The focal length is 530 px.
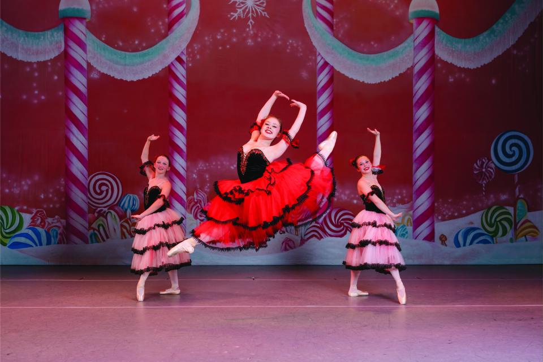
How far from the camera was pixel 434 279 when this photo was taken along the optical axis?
6.04m

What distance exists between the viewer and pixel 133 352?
339 cm

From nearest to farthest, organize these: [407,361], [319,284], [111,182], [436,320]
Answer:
[407,361]
[436,320]
[319,284]
[111,182]

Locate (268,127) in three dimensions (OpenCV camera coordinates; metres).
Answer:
(-0.02, -0.42, 4.19)

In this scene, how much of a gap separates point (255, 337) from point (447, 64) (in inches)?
194

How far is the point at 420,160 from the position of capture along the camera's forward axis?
702 cm

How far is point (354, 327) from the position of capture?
3.99 metres

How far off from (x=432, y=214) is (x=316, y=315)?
3.26 metres

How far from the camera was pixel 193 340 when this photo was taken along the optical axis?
3.64m

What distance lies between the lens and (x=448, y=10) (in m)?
7.07

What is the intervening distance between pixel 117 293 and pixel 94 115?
8.90 feet

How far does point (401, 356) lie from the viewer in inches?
131

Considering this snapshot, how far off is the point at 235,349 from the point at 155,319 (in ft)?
3.37

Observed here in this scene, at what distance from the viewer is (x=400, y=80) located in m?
7.07

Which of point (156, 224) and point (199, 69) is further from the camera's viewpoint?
point (199, 69)

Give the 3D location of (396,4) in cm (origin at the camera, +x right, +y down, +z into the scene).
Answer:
(167, -235, 707)

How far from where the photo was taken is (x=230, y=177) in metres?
6.98

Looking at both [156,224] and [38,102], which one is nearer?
[156,224]

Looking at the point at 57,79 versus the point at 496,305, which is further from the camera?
the point at 57,79

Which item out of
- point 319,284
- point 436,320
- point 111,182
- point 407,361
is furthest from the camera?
point 111,182

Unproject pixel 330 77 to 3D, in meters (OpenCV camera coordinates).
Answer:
(0.78, -1.37, 7.02)

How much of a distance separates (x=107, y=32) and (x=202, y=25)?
1.25m

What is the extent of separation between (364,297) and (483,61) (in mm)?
3881
